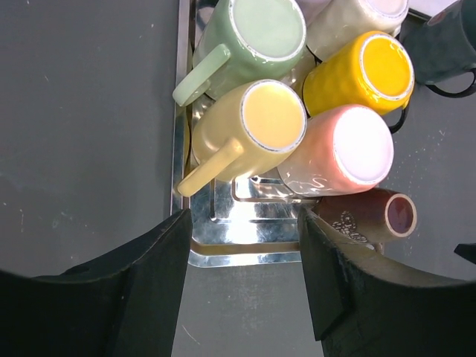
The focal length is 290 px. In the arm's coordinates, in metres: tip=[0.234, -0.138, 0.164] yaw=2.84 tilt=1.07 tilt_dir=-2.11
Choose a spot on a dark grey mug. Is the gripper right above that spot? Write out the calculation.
Dark grey mug: at (440, 48)
Spot straight below the gripper: (186, 219)
Error right in the image ≈ 0.307 m
Error up in the image ≈ 0.216 m
Image right, in the arm's axes = (cos(yaw), sin(yaw)) = (cos(2.84), sin(2.84)) = (-0.955, 0.297)
Image up, in the arm's axes = (-sin(yaw), cos(yaw)) = (-0.297, -0.955)
Move = error right × image right + error up × image up = 0.307 × (-0.955, 0.297) + 0.216 × (-0.297, -0.955) = (-0.357, -0.115) m
Target = tip + move = (0.234, -0.138) + (-0.357, -0.115) = (-0.123, -0.253) m
Length of the move = √((-0.357)² + (-0.115)²) = 0.375 m
Lined up (within 0.02 m)? 0.375 ≥ 0.02, so no
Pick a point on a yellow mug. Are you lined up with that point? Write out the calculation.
Yellow mug: at (369, 74)
Spot straight below the gripper: (186, 219)
Error right in the image ≈ 0.152 m
Error up in the image ≈ 0.136 m
Image right, in the arm's axes = (cos(yaw), sin(yaw)) = (cos(2.84), sin(2.84)) = (-0.955, 0.297)
Image up, in the arm's axes = (-sin(yaw), cos(yaw)) = (-0.297, -0.955)
Move = error right × image right + error up × image up = 0.152 × (-0.955, 0.297) + 0.136 × (-0.297, -0.955) = (-0.186, -0.085) m
Target = tip + move = (0.234, -0.138) + (-0.186, -0.085) = (0.048, -0.223) m
Length of the move = √((-0.186)² + (-0.085)²) = 0.205 m
Lined up (within 0.02 m)? 0.205 ≥ 0.02, so no
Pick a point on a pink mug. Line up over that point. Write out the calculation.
Pink mug: at (343, 156)
Spot straight below the gripper: (186, 219)
Error right in the image ≈ 0.116 m
Error up in the image ≈ 0.053 m
Image right, in the arm's axes = (cos(yaw), sin(yaw)) = (cos(2.84), sin(2.84)) = (-0.955, 0.297)
Image up, in the arm's axes = (-sin(yaw), cos(yaw)) = (-0.297, -0.955)
Move = error right × image right + error up × image up = 0.116 × (-0.955, 0.297) + 0.053 × (-0.297, -0.955) = (-0.127, -0.016) m
Target = tip + move = (0.234, -0.138) + (-0.127, -0.016) = (0.107, -0.154) m
Length of the move = √((-0.127)² + (-0.016)²) = 0.128 m
Lined up before the move (within 0.02 m)? 0.128 ≥ 0.02, so no
